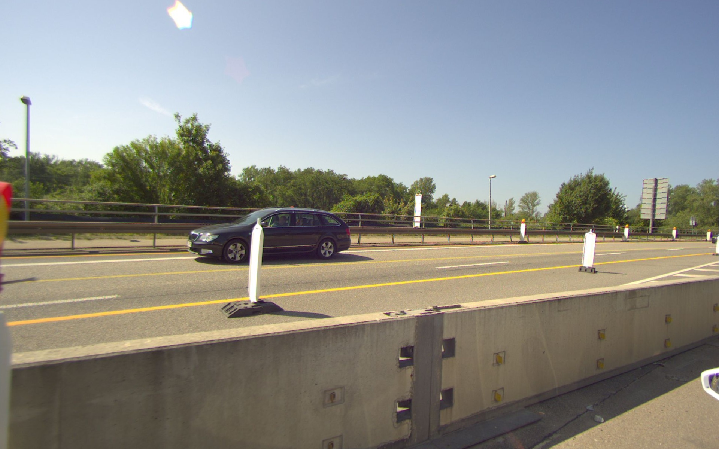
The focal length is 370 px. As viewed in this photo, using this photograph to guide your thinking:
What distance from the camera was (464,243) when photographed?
61.7ft

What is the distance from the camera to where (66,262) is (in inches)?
336

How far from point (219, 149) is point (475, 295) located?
1508 centimetres

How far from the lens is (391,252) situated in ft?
44.9

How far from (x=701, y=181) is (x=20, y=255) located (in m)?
99.1

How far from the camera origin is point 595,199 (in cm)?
4004

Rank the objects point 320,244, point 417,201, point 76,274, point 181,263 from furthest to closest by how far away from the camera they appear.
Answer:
point 417,201 → point 320,244 → point 181,263 → point 76,274

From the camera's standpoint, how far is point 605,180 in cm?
3944

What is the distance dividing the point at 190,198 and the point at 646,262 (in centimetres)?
1935

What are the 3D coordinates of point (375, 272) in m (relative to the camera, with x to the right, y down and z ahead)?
(0.31, 1.08, 9.13)

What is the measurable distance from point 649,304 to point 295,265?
290 inches

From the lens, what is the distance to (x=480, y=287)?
802 centimetres

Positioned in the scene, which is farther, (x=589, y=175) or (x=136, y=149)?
(x=589, y=175)

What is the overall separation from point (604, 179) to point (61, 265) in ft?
150

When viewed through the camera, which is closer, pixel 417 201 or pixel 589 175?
pixel 417 201

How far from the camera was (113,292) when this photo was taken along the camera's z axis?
6.14 metres

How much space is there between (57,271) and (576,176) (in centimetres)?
4626

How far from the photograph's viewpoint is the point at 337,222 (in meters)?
11.9

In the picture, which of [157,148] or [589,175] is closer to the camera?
[157,148]

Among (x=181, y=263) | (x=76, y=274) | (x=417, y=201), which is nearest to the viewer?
(x=76, y=274)

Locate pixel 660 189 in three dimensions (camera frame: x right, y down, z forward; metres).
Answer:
(39.17, -4.80, 48.51)

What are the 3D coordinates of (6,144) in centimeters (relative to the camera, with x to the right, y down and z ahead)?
(-1279, -284, 1325)

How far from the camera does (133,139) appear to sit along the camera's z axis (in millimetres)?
15192
